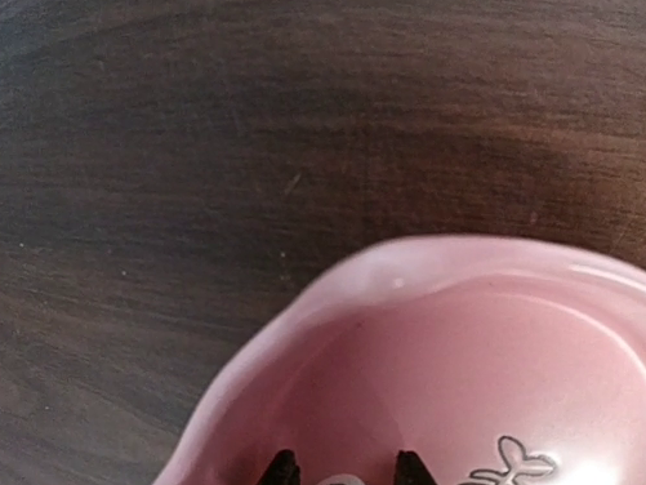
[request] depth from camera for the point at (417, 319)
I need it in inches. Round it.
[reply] 4
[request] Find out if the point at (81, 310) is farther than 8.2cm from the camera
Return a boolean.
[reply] true
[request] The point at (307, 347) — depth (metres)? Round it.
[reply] 0.10
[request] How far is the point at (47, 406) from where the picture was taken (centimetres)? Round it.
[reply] 13
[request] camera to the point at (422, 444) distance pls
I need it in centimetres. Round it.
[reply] 9
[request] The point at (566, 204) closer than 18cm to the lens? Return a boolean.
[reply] true
